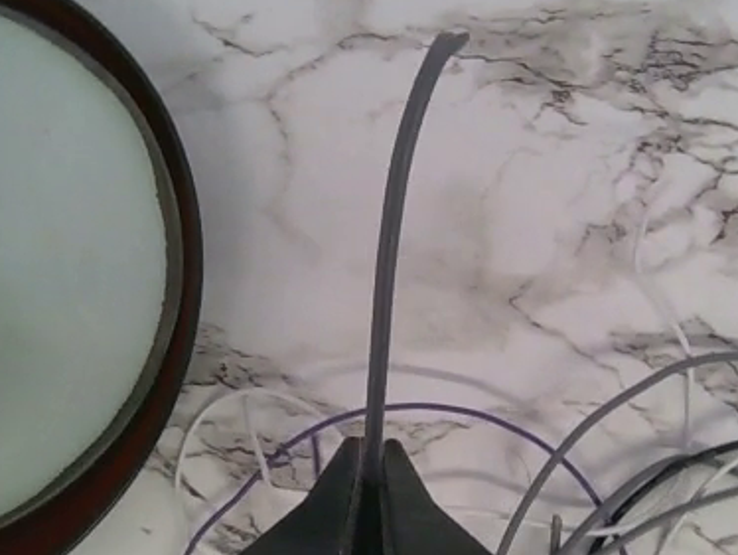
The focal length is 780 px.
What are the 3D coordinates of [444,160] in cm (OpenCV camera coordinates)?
(2.4, -3.6, 24.4)

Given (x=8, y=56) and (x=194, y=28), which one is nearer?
(x=8, y=56)

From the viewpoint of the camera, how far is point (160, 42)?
0.849 feet

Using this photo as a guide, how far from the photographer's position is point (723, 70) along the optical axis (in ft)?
0.796

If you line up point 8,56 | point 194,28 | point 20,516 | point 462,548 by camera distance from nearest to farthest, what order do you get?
point 462,548, point 20,516, point 8,56, point 194,28

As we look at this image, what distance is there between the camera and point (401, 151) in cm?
24.6

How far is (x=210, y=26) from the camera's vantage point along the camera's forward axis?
25.8 cm

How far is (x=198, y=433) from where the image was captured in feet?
0.764

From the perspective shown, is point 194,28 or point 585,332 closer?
point 585,332

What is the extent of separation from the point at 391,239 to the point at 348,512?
5.75 inches

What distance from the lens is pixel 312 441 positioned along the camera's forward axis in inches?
9.05

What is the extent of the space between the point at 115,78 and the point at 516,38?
122mm

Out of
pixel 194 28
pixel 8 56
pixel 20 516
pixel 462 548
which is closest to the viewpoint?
pixel 462 548

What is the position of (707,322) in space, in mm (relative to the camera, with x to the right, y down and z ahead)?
(101, 14, 228)

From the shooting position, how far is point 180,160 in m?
0.221

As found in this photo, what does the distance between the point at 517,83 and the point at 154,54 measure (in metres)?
0.117

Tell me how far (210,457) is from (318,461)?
0.033m

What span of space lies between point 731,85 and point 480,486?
145 mm

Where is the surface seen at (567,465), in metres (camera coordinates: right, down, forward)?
(0.059, 0.055, 0.223)

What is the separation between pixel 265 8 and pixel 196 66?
0.029 meters

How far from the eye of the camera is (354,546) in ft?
0.297

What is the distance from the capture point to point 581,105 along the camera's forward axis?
24.4cm

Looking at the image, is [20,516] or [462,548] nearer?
[462,548]
